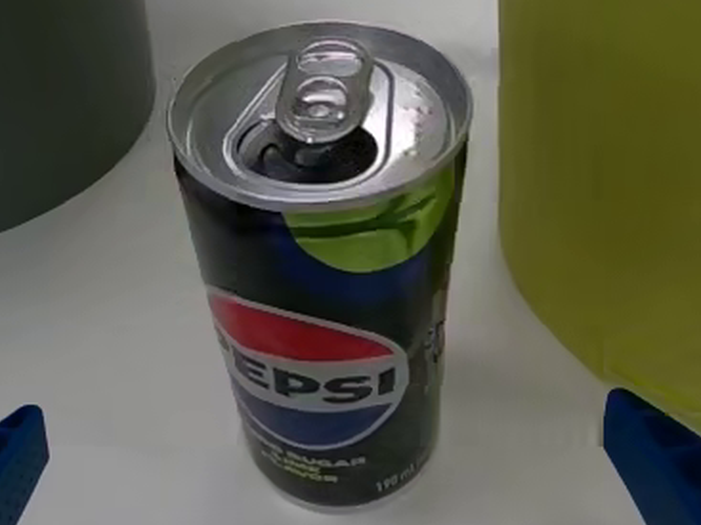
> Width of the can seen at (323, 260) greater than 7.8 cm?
no
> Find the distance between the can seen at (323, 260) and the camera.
About 4.7 in from the camera.
